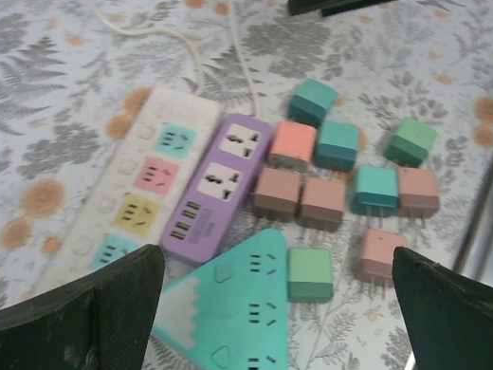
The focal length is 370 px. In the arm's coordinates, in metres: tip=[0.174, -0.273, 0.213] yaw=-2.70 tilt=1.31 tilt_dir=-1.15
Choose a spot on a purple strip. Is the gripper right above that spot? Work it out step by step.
Purple strip: pixel (210, 201)
Where the gripper would land: (267, 319)
Gap right in the picture ≈ -0.055 m
Gap up in the picture ≈ 0.104 m
Picture right, in the arm's axes = (cos(yaw), sin(yaw)) = (cos(-2.70), sin(-2.70)) = (-0.904, -0.427)
Picture up, in the arm's axes = (-sin(yaw), cos(yaw)) = (0.427, -0.904)
Move = gap right × picture right + gap up × picture up = -0.055 × (-0.904, -0.427) + 0.104 × (0.427, -0.904) = (0.094, -0.071) m
Goal = tip + move = (0.174, -0.273) + (0.094, -0.071) = (0.268, -0.344) m
Length of the move = √(0.094² + (-0.071)²) = 0.118 m
Lined up (within 0.02 m)? 0.118 ≥ 0.02, so no
